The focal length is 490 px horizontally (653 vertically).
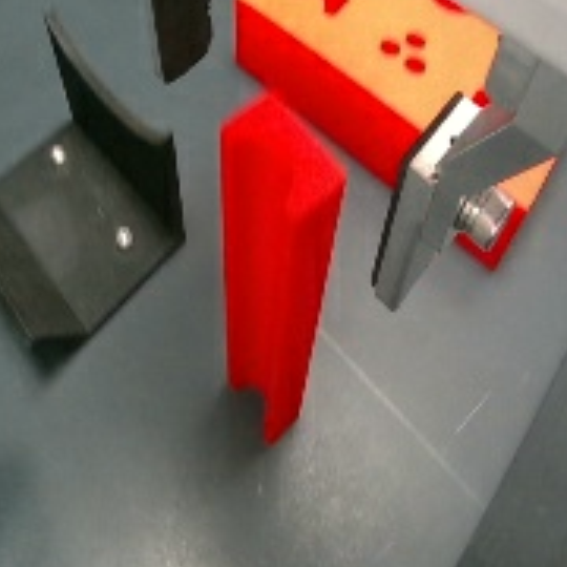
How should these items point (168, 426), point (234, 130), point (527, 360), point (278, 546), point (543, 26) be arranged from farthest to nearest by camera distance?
point (527, 360) → point (168, 426) → point (278, 546) → point (234, 130) → point (543, 26)

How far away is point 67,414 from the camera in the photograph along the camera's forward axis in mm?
270

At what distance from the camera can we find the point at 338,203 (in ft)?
0.522

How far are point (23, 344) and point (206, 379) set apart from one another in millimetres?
110

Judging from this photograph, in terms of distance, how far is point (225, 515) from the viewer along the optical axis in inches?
10.04

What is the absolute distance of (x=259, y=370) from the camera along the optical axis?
0.262 m

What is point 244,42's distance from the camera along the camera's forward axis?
0.374 metres

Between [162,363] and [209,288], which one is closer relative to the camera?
[162,363]

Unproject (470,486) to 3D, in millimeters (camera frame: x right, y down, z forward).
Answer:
(99, 81, 270)

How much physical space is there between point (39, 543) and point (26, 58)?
289mm

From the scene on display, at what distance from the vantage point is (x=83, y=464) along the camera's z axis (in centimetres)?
26.0

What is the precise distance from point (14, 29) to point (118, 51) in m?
0.095

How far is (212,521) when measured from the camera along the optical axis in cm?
25.3

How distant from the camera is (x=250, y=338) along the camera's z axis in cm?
24.6

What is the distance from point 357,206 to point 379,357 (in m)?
0.086

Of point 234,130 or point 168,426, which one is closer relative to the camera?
point 234,130

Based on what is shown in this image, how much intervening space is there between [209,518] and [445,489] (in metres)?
0.125

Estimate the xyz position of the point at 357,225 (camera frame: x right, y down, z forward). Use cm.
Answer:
(5.0, -3.0, 33.6)

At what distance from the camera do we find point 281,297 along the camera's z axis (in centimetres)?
17.4

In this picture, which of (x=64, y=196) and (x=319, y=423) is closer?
(x=319, y=423)

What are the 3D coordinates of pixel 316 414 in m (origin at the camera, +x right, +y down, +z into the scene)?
(0.018, 0.055, 0.280)

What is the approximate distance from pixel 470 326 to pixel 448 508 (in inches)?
3.44

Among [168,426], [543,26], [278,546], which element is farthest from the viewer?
[168,426]
